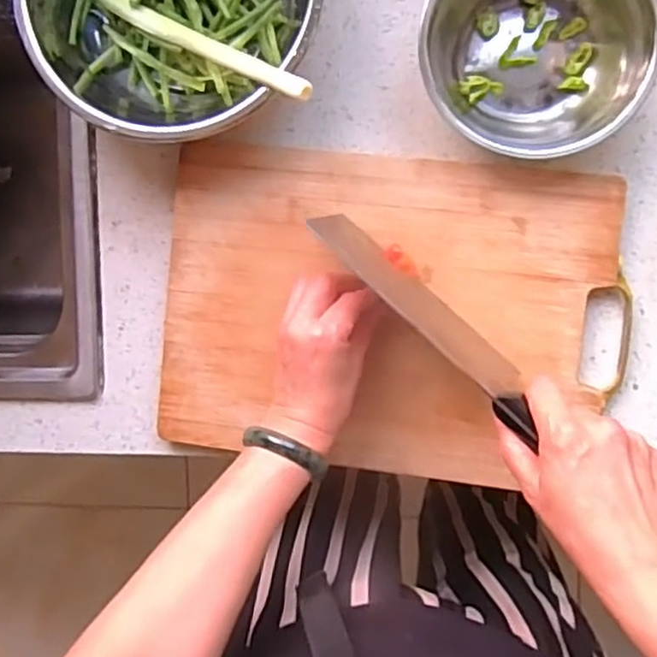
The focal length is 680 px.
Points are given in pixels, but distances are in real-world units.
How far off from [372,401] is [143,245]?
0.778 feet

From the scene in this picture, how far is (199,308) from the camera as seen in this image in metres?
0.567

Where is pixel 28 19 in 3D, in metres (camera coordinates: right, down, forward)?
(-0.229, -0.236, 0.485)

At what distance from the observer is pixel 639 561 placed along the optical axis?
1.286 feet

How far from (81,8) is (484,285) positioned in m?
0.403

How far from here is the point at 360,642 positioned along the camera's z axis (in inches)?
17.80

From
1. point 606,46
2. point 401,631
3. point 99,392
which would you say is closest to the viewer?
point 401,631

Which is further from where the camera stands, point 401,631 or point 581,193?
point 581,193

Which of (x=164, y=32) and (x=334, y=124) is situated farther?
(x=334, y=124)

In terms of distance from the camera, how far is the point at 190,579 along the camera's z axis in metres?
0.424

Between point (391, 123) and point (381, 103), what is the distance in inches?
0.90

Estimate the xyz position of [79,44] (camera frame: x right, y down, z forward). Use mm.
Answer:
(-204, -233, 524)

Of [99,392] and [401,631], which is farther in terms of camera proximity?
[99,392]

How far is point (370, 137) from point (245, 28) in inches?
5.30

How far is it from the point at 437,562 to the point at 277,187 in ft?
1.520

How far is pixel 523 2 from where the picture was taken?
0.518 meters

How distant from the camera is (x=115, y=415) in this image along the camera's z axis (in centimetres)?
60.7

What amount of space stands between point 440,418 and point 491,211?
0.571 ft

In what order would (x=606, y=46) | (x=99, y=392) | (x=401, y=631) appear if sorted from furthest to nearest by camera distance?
(x=99, y=392), (x=606, y=46), (x=401, y=631)

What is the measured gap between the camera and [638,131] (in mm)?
527

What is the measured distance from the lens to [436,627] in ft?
1.551

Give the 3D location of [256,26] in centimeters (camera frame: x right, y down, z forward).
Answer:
(-5.8, -24.2, 51.8)

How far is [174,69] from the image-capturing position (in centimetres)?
52.3
